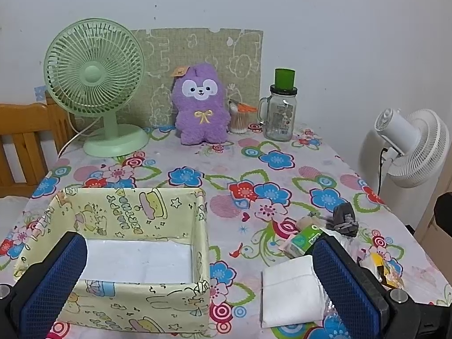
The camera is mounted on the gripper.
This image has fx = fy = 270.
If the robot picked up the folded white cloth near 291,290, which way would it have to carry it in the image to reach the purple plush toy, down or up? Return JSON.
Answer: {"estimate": "up"}
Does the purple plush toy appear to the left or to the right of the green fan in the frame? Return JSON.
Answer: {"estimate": "right"}
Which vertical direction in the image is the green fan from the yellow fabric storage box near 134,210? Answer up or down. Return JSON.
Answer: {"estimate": "up"}
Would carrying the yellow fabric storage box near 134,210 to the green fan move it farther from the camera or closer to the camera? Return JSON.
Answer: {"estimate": "farther"}
